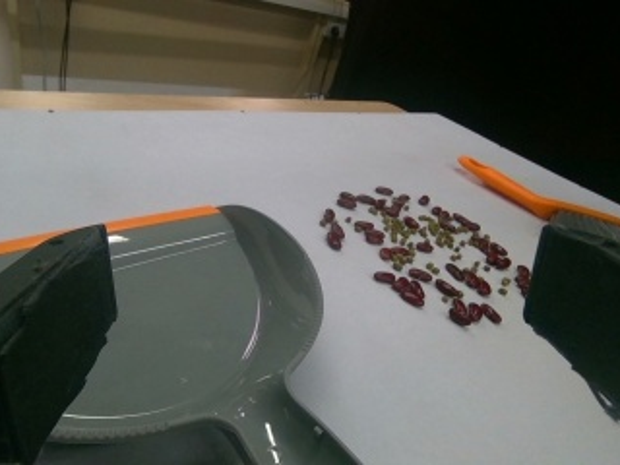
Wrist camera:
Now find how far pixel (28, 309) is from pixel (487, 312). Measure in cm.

26.9 centimetres

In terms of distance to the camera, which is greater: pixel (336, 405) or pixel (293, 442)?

pixel (336, 405)

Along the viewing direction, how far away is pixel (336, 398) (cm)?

18.7 centimetres

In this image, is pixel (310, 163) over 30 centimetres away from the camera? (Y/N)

Y

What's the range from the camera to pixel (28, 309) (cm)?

5.8 centimetres

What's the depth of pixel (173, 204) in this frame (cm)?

27.3 centimetres

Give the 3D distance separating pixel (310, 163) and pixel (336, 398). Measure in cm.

25.6 centimetres

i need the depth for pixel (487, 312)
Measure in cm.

27.5 centimetres

